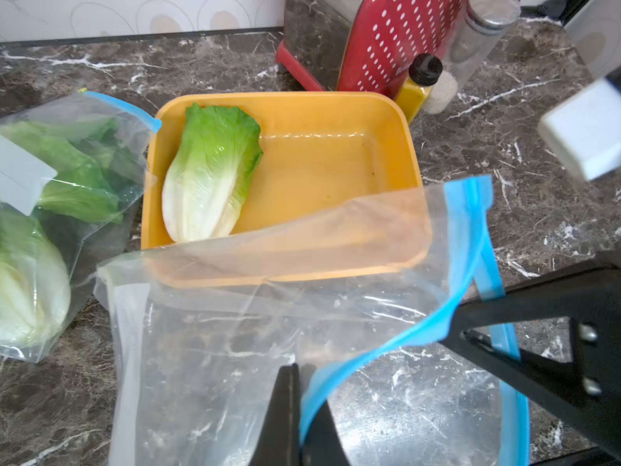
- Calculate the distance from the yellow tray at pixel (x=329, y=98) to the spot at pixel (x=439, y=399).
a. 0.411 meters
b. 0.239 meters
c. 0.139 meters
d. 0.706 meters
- a
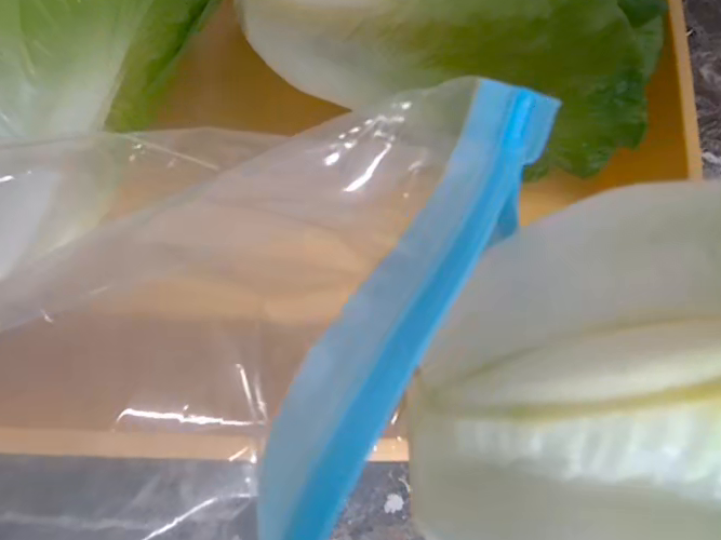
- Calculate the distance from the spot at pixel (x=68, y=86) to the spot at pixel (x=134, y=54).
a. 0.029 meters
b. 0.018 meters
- a
